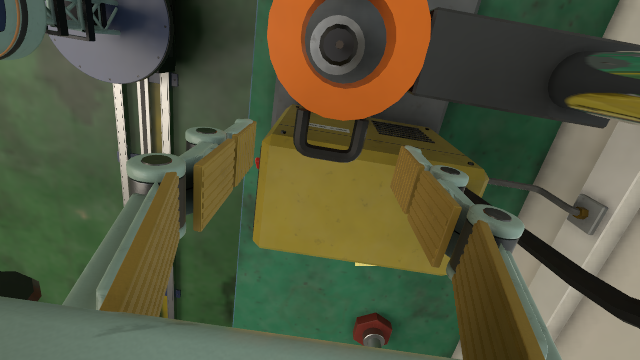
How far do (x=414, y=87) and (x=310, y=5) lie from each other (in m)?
0.10

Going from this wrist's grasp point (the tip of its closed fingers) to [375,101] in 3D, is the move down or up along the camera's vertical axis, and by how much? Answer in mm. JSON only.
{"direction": "up", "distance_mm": 50}

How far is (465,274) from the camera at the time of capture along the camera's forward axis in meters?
0.12

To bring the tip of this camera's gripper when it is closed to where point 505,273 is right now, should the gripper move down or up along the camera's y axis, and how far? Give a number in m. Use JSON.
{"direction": "down", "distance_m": 0.037}

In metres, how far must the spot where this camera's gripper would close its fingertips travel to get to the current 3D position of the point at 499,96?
0.14

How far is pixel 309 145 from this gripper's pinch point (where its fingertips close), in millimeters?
74

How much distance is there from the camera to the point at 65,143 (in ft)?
5.38

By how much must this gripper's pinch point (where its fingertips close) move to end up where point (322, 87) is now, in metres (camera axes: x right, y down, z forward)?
(-0.002, -0.060, 0.034)

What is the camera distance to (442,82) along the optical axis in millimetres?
230

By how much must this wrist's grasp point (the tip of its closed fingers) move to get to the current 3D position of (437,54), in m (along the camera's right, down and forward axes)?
(0.081, -0.080, 0.023)

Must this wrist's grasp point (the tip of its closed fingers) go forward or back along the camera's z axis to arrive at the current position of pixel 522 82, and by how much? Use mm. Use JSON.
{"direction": "forward", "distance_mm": 28}

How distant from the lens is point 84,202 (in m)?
1.77

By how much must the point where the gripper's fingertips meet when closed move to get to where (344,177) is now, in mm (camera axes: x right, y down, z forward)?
(29, 6, 212)

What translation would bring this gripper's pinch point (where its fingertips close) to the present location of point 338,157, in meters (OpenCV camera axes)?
(0.013, -0.010, 0.069)

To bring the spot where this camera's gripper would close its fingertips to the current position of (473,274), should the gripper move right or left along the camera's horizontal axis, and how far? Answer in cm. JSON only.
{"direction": "right", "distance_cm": 5.0}

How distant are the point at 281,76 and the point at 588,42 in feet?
0.71

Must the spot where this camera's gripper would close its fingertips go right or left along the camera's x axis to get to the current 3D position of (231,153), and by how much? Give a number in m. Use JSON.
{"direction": "left", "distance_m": 0.051}

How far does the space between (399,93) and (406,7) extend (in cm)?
5.7

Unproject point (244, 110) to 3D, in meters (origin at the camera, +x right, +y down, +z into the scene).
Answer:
(-0.377, -0.347, 1.548)

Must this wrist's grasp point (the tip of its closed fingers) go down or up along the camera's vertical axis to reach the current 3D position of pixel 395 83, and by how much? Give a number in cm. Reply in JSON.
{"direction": "up", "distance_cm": 6.2}
